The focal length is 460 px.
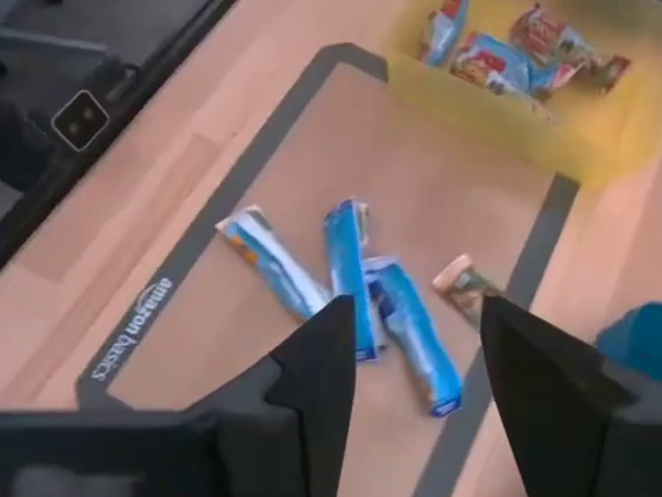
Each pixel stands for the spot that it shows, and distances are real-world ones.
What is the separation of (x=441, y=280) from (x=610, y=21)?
1.107 ft

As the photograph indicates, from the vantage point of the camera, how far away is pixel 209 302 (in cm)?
39.0

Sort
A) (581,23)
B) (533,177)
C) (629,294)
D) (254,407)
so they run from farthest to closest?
(581,23)
(533,177)
(629,294)
(254,407)

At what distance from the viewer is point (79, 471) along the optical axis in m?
0.037

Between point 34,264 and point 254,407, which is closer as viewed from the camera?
point 254,407

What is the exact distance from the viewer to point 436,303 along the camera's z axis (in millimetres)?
384

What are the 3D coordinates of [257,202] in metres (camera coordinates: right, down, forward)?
(-0.065, -0.041, 0.418)

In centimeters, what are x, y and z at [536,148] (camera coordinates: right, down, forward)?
(19.2, -9.4, 40.8)

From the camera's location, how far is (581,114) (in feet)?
1.448

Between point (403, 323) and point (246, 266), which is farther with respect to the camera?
point (246, 266)

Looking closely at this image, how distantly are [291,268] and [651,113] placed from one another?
0.352 m

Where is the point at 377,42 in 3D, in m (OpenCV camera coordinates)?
(0.050, -0.217, 0.474)

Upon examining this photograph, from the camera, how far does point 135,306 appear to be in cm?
39.0

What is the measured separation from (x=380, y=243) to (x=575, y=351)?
330 mm

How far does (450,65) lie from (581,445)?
0.449 m

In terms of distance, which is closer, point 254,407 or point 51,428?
point 51,428

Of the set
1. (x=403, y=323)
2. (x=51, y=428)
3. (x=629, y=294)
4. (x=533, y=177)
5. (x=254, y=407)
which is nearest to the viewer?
(x=51, y=428)

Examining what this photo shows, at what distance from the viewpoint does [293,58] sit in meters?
0.469

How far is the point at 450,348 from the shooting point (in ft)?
1.220

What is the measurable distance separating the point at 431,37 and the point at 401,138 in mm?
111

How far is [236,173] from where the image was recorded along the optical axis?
16.86 inches

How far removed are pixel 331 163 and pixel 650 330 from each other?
0.306m

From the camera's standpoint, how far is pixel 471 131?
1.422 ft
